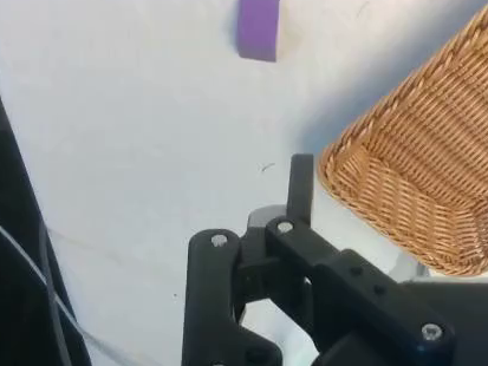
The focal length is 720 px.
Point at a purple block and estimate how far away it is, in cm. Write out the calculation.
Position in the image: (259, 2)
Edges: (237, 22), (277, 25)
Apparent size = √((277 - 237)² + (25 - 22)²) = 40 px
Physical size ≈ 3.0 cm
Distance from the camera = focal length · physical size / apparent size = 720 · 3.0 / 40 = 54.0 cm
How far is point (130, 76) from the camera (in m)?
0.594
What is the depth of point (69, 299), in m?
0.813
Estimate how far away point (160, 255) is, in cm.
74.8
